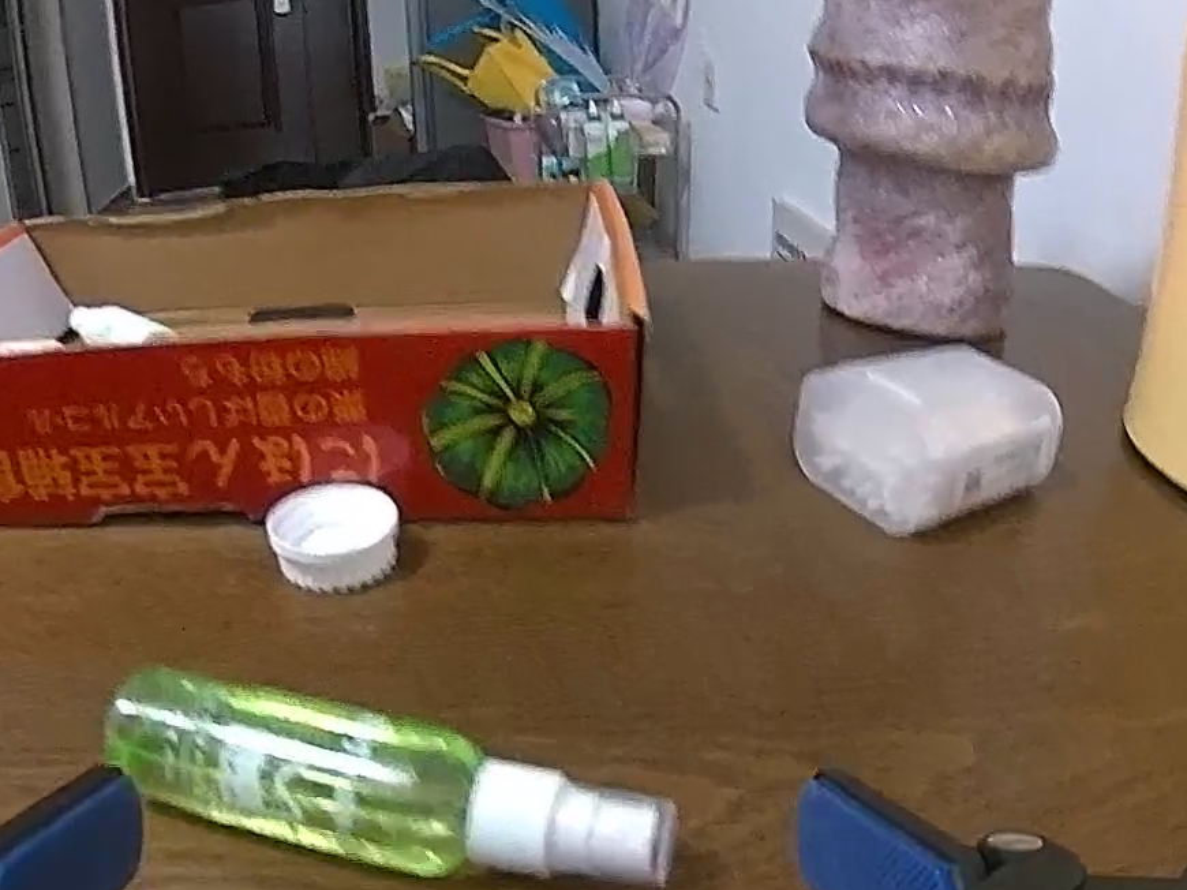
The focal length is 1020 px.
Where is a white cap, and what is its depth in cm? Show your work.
Location: (534, 825)
Opposite edges: (470, 809), (673, 846)
Span in the image = √((673 - 470)² + (846 - 809)²) = 206 px
Physical span ≈ 4.2 cm
Depth = focal length × physical span / span in the image = 1020 × 4.2 / 206 = 20.8 cm
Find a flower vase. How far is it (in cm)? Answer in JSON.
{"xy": [935, 29], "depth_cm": 40.7}
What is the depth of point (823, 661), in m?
0.279
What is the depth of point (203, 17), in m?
4.202
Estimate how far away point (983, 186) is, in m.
0.455
